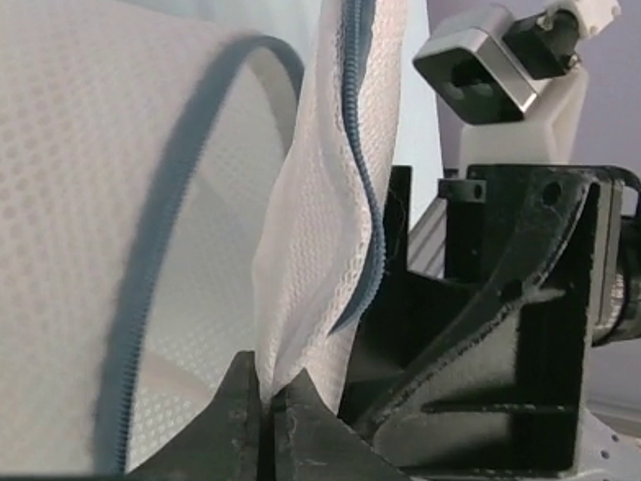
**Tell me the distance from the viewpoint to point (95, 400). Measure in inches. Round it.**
5 in

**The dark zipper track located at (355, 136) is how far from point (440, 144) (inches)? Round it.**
22 in

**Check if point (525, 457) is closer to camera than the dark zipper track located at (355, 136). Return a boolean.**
false

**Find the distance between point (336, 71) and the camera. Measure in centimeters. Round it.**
13 cm

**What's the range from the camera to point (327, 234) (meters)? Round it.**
0.12 m

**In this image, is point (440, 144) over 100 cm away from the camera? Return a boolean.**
false

